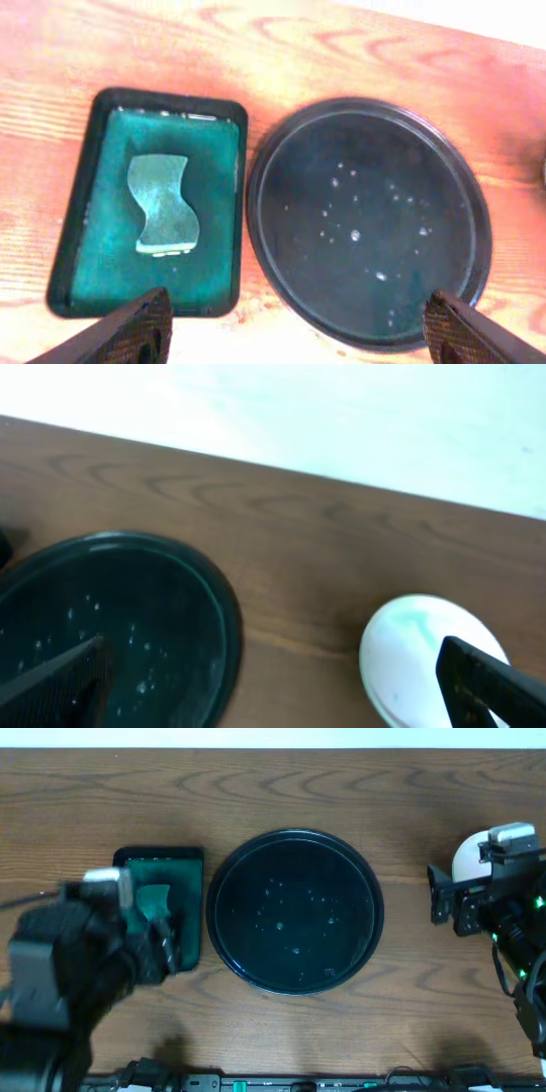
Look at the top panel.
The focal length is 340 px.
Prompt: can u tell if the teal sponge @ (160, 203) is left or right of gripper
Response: That's left.

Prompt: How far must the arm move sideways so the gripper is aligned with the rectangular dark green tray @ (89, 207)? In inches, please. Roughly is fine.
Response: Roughly 10 in to the left for the rectangular dark green tray @ (89, 207).

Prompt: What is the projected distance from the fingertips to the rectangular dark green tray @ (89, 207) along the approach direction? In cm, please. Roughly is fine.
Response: 27 cm ahead.

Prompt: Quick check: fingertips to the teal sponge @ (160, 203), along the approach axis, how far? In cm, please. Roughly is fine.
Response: Around 27 cm forward.

